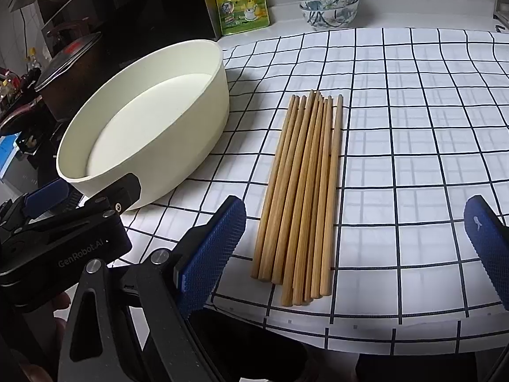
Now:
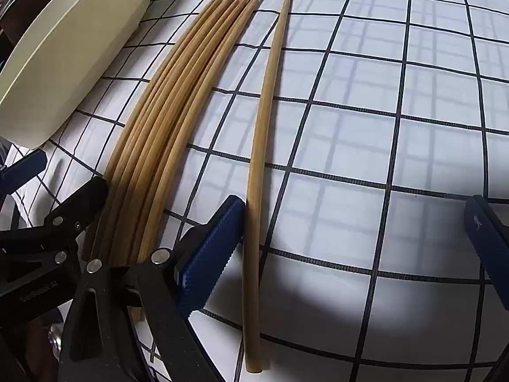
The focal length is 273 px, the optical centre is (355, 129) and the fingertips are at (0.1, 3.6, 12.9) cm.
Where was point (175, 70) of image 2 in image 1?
[297, 146]
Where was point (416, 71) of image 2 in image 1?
[440, 131]
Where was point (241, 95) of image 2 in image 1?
[350, 156]
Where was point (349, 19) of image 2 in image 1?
[394, 108]
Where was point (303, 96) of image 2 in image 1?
[388, 153]
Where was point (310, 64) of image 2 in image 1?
[384, 136]
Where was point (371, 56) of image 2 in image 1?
[414, 127]
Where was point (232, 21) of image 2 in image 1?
[321, 115]
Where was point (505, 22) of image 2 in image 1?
[480, 92]
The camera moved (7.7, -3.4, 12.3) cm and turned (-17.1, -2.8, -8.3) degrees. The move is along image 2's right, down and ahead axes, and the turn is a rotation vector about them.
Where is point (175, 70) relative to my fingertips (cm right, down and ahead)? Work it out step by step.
In image 1: (297, 146)
Lens distortion: too large to triangulate
Depth ≈ 15.0 cm
Right of the camera ≈ -12.1 cm
Down from the camera ≈ -4.0 cm
From the fingertips = (right, down, depth) − fingertips = (-12.1, -4.0, 15.0) − (0.1, 3.6, 12.9) = (-12.2, -7.6, 2.1) cm
Between the fingers? no
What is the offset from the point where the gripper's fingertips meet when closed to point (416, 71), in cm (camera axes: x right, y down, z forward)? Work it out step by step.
In image 1: (440, 131)
Lens distortion: small
With the camera's turn undone = (440, 131) rotated by (17.1, 2.8, 8.3) degrees = (463, 61)
Disparity in x = 463 − 416 = 47 px
Pixels from centre = 463 − 355 = 108 px
Depth = (focal length × move right − pixels from centre × move ahead) ÷ disparity = (273 × 7.7 − 108 × 12.3) ÷ 47 = (2102.1 − 1328.4) ÷ 47 = 773.7 ÷ 47 = 16.5 cm
Right of the camera ≈ 3.8 cm
Down from the camera ≈ -3.6 cm
From the fingertips = (right, down, depth) − fingertips = (3.8, -3.6, 16.5) − (0.1, 3.6, 12.9) = (3.7, -7.2, 3.6) cm
Between the fingers? no
